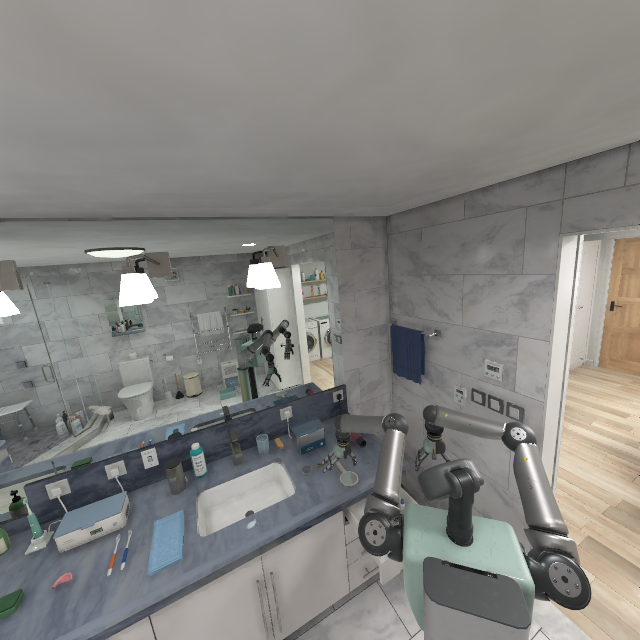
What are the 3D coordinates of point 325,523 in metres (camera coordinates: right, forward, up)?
(0.029, 1.396, -1.066)

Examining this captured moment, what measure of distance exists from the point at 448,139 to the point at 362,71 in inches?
16.81

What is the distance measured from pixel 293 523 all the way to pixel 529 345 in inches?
55.34

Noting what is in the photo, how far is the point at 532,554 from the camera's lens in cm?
74.7

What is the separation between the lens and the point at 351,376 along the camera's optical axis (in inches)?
82.62

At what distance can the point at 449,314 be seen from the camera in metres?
1.671

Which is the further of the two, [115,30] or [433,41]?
[433,41]

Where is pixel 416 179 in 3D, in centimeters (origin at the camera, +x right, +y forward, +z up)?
(40.4, 111.6, 58.8)

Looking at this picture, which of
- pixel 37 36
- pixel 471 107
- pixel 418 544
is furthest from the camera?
pixel 418 544

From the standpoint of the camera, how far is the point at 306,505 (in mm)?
1321

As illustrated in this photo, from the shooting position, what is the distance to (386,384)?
227.6cm

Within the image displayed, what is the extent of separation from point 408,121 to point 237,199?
2.609 ft

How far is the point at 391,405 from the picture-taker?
2339 mm

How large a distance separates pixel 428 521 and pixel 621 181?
4.362ft

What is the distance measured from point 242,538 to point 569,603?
112.9cm

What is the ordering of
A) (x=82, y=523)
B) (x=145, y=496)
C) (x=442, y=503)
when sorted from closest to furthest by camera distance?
(x=82, y=523)
(x=145, y=496)
(x=442, y=503)

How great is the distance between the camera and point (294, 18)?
1.122 ft

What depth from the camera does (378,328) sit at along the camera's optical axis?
2149mm

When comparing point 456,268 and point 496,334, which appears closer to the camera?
point 496,334

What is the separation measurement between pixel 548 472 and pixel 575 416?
100.60 inches

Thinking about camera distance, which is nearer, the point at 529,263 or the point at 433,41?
the point at 433,41

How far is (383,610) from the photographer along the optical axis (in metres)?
1.565

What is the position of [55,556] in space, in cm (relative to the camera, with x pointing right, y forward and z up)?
(-117.1, 118.1, -104.7)
